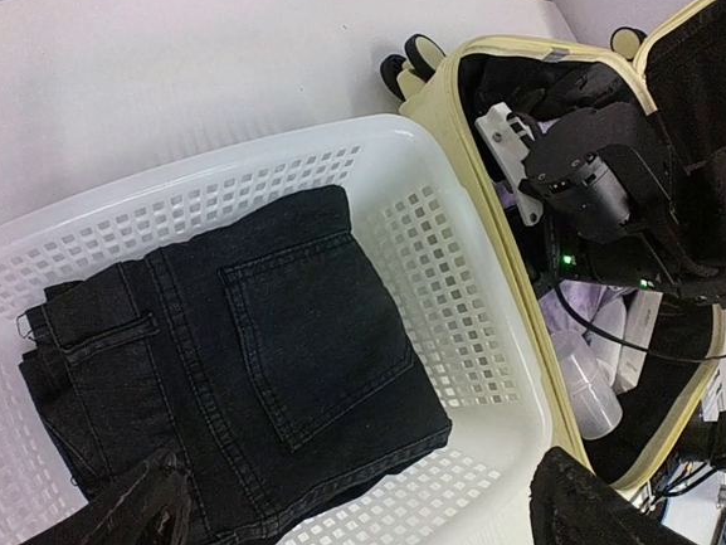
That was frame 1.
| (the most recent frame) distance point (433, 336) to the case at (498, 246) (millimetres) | 85 |
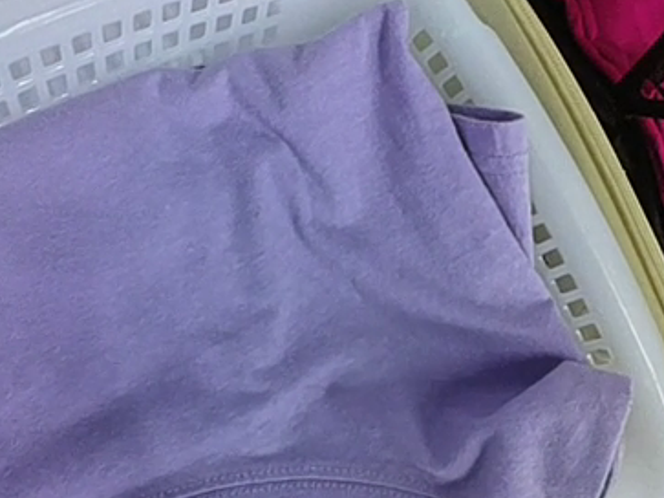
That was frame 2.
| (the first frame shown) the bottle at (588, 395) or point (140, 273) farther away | bottle at (588, 395) |
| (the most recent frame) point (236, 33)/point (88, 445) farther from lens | point (236, 33) |
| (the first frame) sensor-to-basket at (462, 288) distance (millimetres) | 283 |
